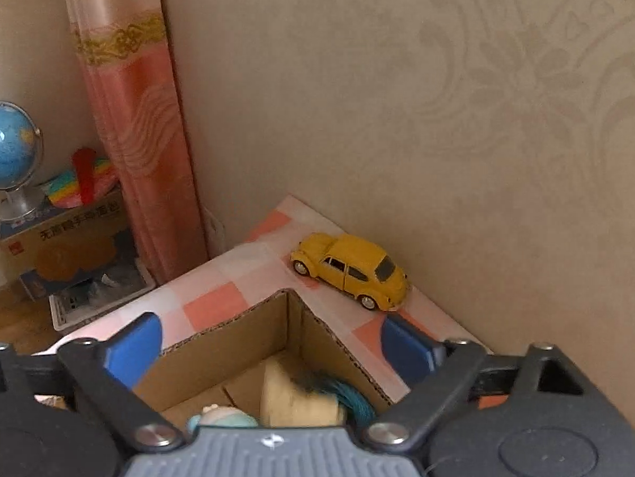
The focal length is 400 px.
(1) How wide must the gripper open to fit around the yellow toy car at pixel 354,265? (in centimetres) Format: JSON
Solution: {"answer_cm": 4.9}
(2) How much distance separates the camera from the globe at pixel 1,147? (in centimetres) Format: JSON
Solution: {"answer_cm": 70.5}
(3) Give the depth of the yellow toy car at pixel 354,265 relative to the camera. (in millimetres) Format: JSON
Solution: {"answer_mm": 337}
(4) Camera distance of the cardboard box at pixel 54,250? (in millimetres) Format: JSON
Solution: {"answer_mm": 848}
